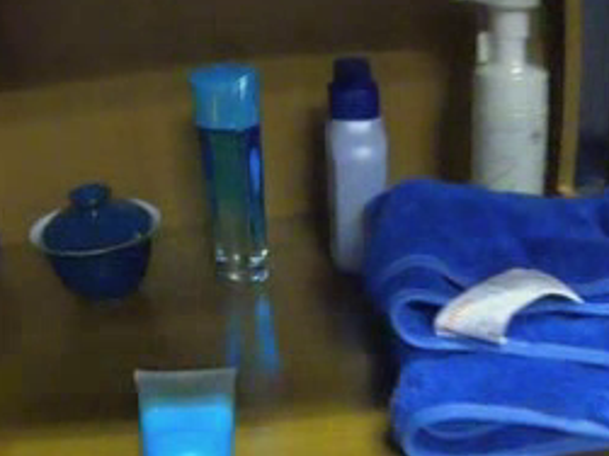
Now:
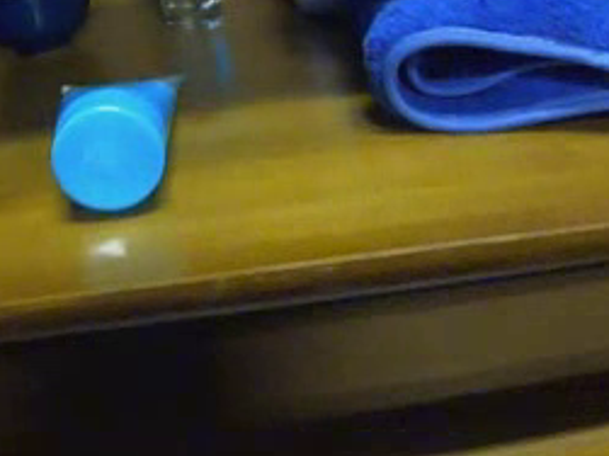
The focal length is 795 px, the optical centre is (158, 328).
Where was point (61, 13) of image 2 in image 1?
[127, 267]
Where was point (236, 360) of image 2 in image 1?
out of view
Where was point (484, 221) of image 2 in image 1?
out of view
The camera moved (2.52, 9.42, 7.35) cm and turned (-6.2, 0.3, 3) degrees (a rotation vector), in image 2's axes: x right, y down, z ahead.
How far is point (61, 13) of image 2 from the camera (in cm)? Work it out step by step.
Match in image 1: (127, 267)
Lens distortion: too large to triangulate
Depth ≈ 36.7 cm
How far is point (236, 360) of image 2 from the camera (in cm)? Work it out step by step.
Match in image 1: out of view, so can't triangulate
Depth ≈ 32.5 cm
